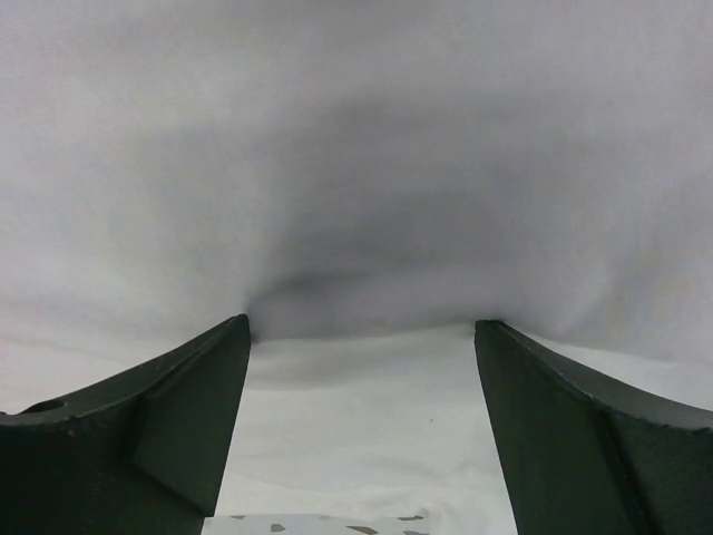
Query: is it lined up with the cloth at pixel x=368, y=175 within 0.02 m or not
Result: Nope
